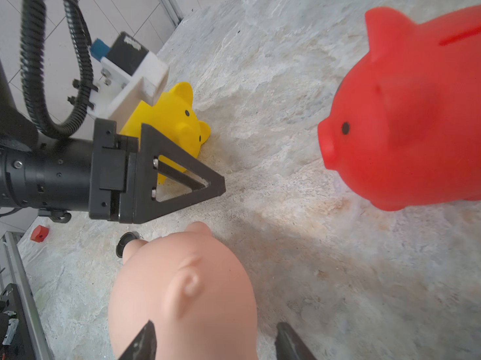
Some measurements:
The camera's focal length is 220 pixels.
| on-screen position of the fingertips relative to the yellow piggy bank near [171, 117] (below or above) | below |
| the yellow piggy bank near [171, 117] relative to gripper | left: 6 cm, up: 6 cm and forward: 22 cm |
